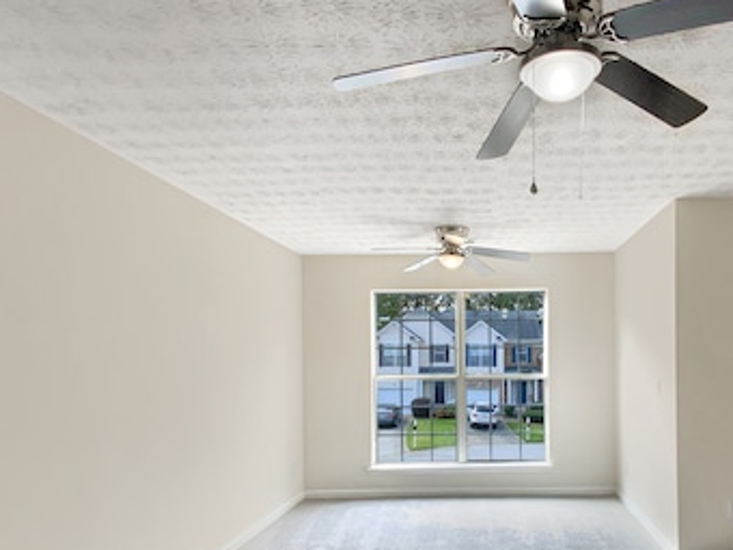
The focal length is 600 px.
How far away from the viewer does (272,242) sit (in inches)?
218

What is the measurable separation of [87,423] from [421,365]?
3.68 meters

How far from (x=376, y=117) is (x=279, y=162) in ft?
2.78

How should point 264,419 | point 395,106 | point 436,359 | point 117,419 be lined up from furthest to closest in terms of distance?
1. point 436,359
2. point 264,419
3. point 117,419
4. point 395,106

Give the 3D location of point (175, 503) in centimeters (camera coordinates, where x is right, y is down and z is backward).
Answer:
(-109, 136, -367)

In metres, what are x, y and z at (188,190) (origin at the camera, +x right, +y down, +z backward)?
(-1.02, -0.48, -4.06)

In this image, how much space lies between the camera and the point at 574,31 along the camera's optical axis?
1.63 metres

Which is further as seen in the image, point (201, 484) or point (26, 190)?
point (201, 484)

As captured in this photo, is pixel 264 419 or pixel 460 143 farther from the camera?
pixel 264 419

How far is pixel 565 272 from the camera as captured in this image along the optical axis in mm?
5777

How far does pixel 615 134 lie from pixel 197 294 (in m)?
2.74

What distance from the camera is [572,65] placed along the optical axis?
5.35ft

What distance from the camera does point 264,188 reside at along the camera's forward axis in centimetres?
392

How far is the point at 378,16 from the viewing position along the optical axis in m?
1.95

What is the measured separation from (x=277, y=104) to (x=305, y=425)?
13.2 ft

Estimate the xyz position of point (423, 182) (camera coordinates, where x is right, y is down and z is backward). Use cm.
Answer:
(37, -53, -362)

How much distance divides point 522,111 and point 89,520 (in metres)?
2.63

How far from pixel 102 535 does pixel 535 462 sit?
3.96 metres

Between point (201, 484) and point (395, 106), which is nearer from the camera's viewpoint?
point (395, 106)

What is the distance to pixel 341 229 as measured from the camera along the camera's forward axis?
4.99 m

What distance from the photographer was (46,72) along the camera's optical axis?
254 centimetres

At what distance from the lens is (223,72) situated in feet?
7.92

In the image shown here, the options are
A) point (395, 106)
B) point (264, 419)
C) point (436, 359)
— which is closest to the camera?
point (395, 106)
